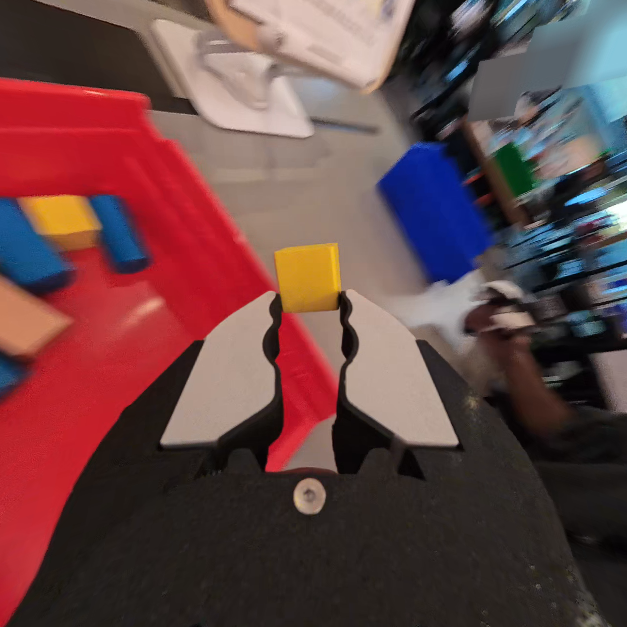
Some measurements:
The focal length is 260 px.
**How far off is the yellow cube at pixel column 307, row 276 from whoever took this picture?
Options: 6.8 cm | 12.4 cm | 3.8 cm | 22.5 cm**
12.4 cm

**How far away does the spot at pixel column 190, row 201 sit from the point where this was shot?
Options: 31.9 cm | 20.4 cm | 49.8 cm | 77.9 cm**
20.4 cm

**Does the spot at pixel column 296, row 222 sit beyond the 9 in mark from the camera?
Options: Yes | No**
Yes

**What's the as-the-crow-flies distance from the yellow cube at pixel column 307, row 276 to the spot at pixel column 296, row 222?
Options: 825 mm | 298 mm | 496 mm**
298 mm

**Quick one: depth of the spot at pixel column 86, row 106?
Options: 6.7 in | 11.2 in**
6.7 in

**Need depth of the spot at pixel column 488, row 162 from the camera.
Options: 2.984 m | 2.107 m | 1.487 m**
1.487 m

